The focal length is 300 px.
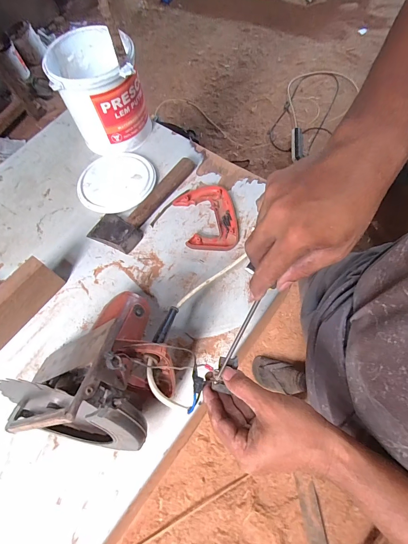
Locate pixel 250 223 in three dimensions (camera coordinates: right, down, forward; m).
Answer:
(0.099, -0.103, 0.641)

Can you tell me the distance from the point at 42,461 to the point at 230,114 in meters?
1.776

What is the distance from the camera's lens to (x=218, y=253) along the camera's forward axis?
617 millimetres

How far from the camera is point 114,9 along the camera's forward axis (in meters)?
1.832

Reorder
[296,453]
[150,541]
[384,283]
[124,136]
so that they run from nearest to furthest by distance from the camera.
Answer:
1. [296,453]
2. [384,283]
3. [124,136]
4. [150,541]

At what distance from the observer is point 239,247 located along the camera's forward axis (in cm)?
61.9

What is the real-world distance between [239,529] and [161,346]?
1.017 metres

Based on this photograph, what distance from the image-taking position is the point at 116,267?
61.6 centimetres

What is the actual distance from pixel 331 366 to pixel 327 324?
5.7 cm

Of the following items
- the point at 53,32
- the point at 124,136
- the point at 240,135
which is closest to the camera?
the point at 124,136

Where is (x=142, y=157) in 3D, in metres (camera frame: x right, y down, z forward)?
(-0.148, -0.274, 0.722)

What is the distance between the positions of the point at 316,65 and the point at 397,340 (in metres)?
2.034

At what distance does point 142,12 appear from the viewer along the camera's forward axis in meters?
1.999

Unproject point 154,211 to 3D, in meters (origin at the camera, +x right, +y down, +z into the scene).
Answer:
(-0.109, -0.132, 0.664)

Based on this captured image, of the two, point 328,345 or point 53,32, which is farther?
point 53,32

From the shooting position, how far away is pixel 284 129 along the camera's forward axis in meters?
1.625

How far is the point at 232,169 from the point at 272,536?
3.860 ft

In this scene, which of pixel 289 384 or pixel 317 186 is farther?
pixel 289 384

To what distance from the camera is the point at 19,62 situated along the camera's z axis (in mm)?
1764

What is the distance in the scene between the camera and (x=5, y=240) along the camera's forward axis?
2.120ft

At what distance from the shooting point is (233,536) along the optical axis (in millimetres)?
1019

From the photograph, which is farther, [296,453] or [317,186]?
[296,453]

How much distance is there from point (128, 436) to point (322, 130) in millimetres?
1700
